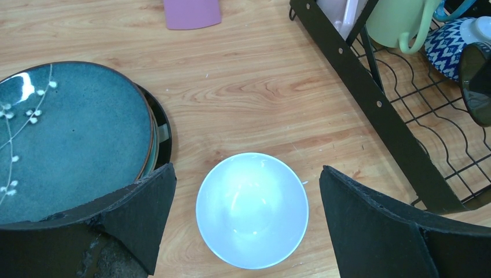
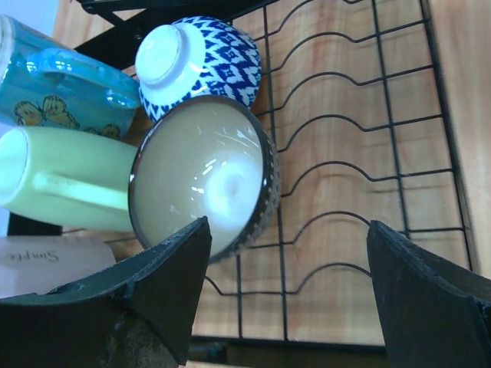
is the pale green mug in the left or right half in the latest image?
Left

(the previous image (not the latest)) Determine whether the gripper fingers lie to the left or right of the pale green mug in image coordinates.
Left

